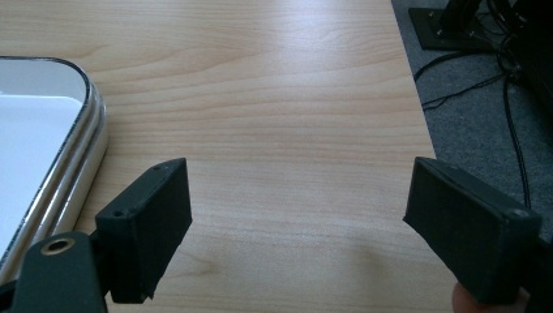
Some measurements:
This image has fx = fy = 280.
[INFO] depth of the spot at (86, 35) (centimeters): 19.3
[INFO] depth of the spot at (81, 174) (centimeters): 11.6
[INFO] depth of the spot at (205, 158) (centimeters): 14.1
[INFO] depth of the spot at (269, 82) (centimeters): 16.8
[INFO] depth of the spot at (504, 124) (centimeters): 101.4
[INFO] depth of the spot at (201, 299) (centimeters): 10.7
